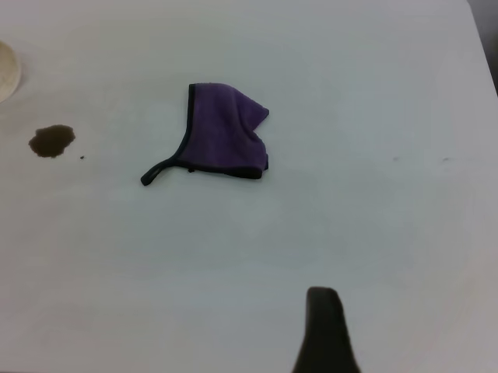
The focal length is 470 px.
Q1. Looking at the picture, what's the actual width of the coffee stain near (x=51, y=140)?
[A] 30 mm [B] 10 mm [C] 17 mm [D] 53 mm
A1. [D]

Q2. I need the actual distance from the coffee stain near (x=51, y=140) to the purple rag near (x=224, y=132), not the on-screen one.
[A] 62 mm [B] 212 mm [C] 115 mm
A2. [B]

